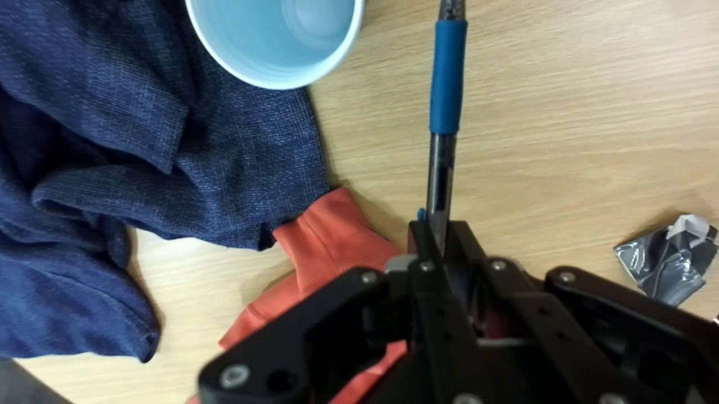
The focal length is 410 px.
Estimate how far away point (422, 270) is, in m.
0.12
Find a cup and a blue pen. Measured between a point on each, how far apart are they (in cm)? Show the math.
Cup: pixel (278, 41), depth ≈ 29.1 cm
Blue pen: pixel (450, 41), depth ≈ 13.6 cm
Difference in the image plane ≈ 10.7 cm
Depth difference = 29.1 − 13.6 = 15.5 cm
Total distance = √(difference in the image plane² + depth difference²) = √(10.7² + 15.5²) = 18.8 cm
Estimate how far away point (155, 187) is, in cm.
37.9
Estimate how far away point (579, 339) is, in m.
0.09
